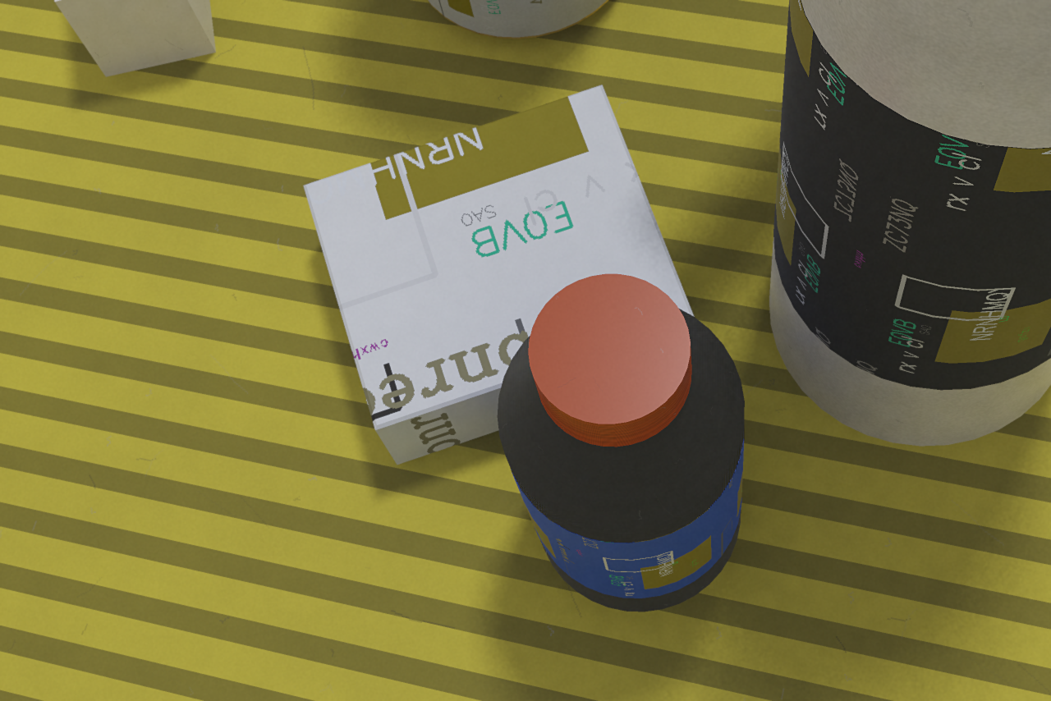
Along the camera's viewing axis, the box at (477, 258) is 15 inches out.
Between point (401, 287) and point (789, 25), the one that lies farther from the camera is point (401, 287).
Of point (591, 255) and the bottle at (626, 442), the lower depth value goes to the bottle at (626, 442).
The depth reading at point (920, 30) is 9 inches.
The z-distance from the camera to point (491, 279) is 15 inches.
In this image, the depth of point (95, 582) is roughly 16 inches.
